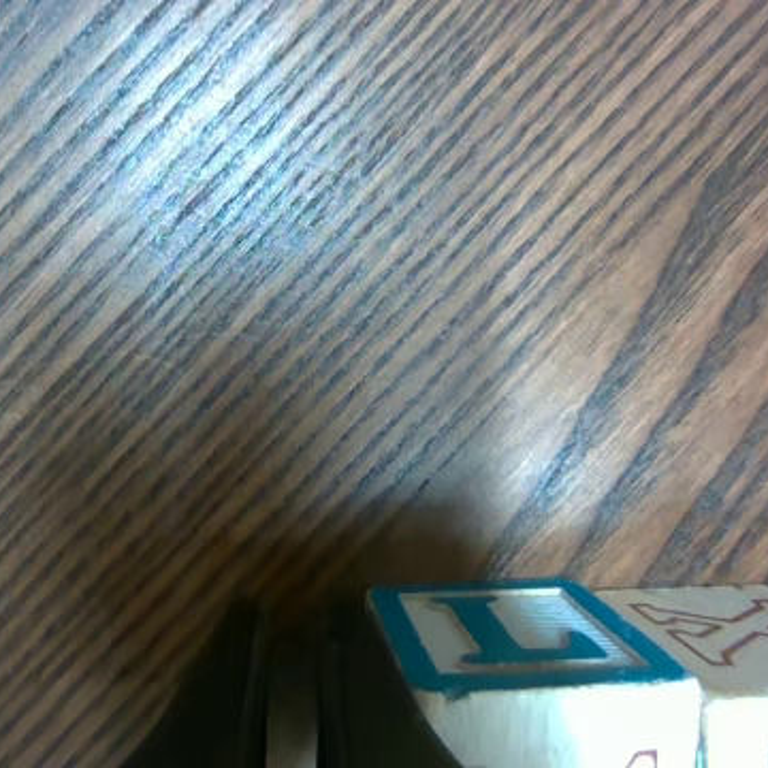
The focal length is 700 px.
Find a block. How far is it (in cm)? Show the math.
Pixel: (549, 690)
Opposite edges: (404, 674), (690, 674)
Size in the image = 690 − 404 = 286 px
Real size ≈ 3.0 cm
Distance = focal length × real size / size in the image = 700 × 3.0 / 286 = 7.3 cm
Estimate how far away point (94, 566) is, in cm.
9.6
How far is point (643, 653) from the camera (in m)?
0.076
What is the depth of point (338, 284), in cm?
9.4
